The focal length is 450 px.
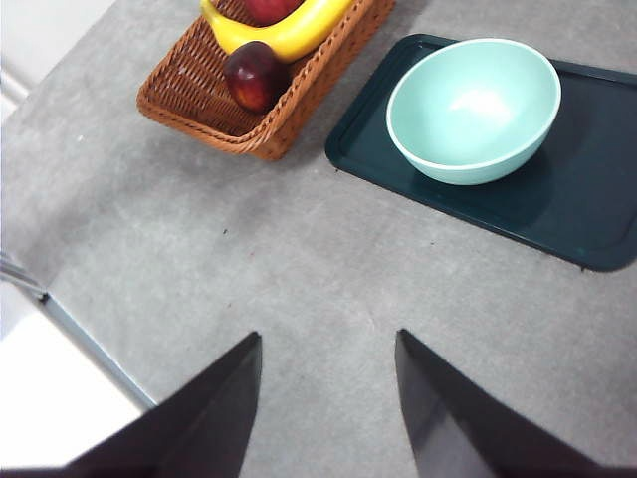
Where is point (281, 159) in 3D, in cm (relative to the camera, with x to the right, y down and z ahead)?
(-4.5, -7.8, 44.9)

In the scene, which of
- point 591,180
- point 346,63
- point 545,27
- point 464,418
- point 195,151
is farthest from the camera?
point 195,151

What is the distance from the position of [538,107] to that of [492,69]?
2.11 inches

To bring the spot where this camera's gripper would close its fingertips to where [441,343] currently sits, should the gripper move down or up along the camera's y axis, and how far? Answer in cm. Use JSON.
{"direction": "down", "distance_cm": 4.5}

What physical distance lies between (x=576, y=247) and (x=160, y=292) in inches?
13.83

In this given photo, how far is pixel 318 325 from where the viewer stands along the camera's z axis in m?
0.354

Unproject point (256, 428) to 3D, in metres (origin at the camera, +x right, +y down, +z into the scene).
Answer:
(-0.052, 0.142, 0.335)

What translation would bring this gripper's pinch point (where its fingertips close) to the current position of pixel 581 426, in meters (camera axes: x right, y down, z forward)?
(0.150, 0.083, 0.144)

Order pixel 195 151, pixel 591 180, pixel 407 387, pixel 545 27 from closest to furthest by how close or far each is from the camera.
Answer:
1. pixel 407 387
2. pixel 591 180
3. pixel 545 27
4. pixel 195 151

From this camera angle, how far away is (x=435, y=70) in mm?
368

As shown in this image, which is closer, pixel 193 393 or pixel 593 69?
pixel 193 393

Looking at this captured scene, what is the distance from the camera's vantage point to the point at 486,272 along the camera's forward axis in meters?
0.328

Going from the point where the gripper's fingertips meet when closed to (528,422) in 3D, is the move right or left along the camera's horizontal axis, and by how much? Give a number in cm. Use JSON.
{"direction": "right", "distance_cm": 3.4}

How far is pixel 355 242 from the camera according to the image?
14.82 inches

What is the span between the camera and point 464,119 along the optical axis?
0.383 meters

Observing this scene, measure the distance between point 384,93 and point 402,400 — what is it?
37.5 centimetres

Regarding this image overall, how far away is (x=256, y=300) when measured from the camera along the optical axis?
385 mm

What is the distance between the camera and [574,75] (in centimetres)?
37.1

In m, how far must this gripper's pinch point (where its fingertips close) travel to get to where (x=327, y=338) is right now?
0.229

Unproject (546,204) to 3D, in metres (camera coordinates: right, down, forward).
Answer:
(0.162, -0.024, 0.331)

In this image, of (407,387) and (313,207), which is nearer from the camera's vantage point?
(407,387)

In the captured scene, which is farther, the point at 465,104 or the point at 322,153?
the point at 322,153

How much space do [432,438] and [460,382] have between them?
0.013 meters

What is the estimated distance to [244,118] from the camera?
0.480 meters

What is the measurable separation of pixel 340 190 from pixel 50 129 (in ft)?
1.523

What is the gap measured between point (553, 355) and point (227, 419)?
260 mm

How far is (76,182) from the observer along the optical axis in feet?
1.806
